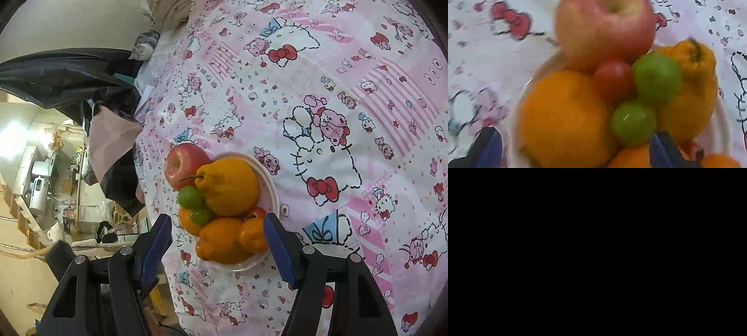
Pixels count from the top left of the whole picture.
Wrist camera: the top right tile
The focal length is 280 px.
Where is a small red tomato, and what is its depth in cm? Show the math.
Pixel: (613, 80)
Edge pixels: (610, 60), (615, 104)
Span in the image = sqrt((615 - 610)**2 + (104 - 60)**2) = 44 px
Actual span ~ 3.0 cm
Distance = focal length * actual span / span in the image = 280 * 3.0 / 44 = 19.1 cm
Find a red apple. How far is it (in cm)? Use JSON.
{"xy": [605, 21], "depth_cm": 19.4}
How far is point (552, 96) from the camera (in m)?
0.198
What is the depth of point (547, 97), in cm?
19.8
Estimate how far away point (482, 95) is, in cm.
25.8
